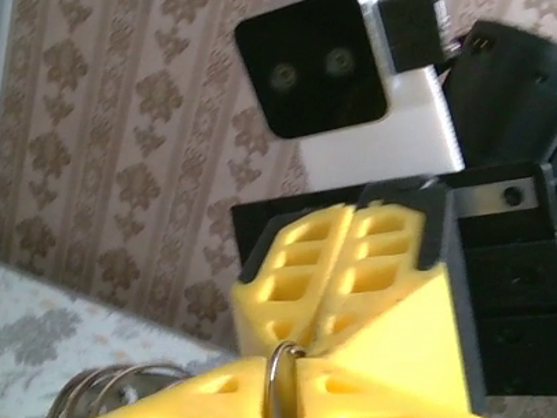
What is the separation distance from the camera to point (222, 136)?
2.369ft

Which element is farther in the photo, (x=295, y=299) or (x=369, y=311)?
(x=295, y=299)

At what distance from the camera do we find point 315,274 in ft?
0.41

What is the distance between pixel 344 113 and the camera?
16.4 cm

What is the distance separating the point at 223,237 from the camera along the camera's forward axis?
2.514 feet

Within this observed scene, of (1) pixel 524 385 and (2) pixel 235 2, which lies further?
(2) pixel 235 2

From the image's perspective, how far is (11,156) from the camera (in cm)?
78.8

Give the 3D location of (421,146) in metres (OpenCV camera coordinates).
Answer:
(0.047, -0.021, 0.175)

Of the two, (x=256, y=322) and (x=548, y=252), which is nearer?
(x=256, y=322)

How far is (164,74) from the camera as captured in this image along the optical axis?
0.71m

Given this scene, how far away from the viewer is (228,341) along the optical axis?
81.7cm

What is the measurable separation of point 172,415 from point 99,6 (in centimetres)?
72.7

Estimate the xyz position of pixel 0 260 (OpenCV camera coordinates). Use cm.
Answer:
(-44.3, 8.2, 85.0)

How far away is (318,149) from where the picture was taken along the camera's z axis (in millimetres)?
179

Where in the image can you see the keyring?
(275, 411)

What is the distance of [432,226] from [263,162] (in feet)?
1.97

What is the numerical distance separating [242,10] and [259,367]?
0.64 m

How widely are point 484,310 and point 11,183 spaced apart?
796 mm
